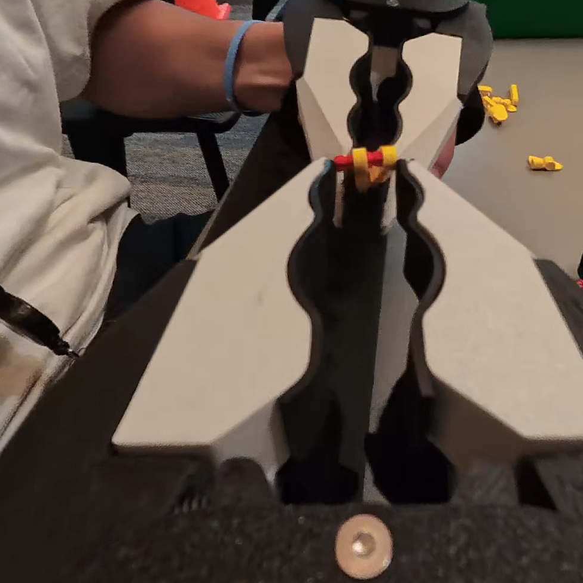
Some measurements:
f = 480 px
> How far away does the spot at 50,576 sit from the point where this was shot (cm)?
6.2 cm
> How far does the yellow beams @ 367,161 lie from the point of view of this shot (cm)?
14.4 cm
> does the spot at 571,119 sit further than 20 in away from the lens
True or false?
false
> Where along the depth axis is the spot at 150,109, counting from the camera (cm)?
40.3 cm
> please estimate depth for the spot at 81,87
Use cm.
38.1 cm
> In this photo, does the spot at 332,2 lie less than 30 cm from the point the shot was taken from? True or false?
true
